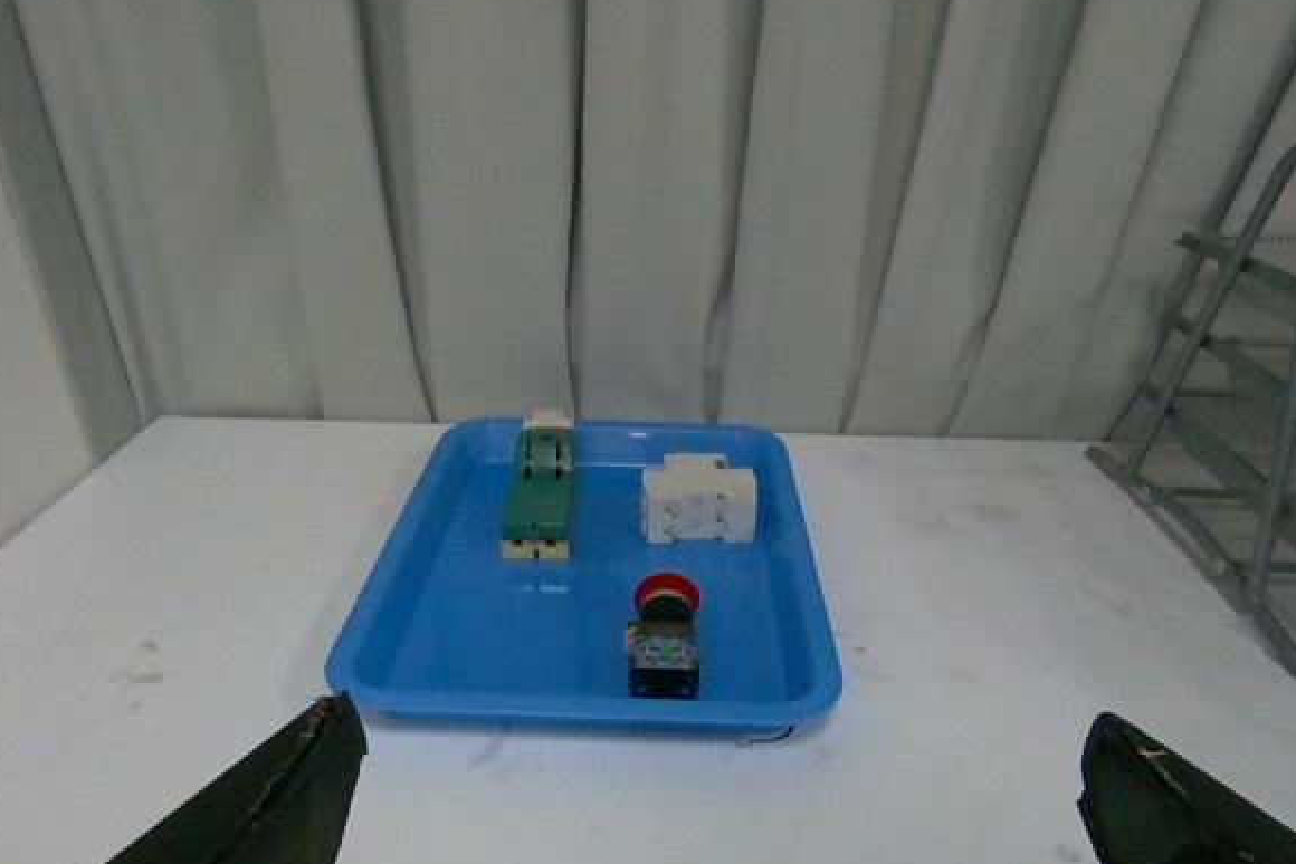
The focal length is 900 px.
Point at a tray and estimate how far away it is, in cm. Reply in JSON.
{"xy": [474, 617], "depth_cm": 53.8}
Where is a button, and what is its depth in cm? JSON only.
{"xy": [666, 630], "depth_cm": 47.9}
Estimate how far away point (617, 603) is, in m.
0.552
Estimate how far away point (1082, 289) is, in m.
0.661
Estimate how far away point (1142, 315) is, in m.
0.679
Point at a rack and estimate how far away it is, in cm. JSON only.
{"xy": [1212, 548], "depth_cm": 59.0}
